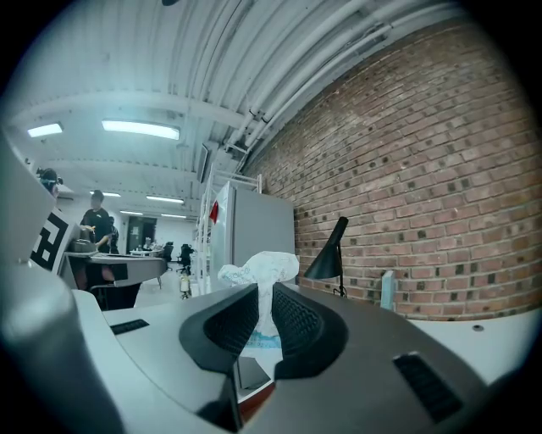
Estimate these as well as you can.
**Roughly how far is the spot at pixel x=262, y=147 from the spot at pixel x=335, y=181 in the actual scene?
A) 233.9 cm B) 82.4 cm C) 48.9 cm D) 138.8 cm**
D)

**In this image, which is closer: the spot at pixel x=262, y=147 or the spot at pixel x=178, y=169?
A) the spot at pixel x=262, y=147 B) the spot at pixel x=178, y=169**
A)

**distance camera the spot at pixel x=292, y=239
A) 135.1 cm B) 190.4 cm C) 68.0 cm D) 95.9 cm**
D)

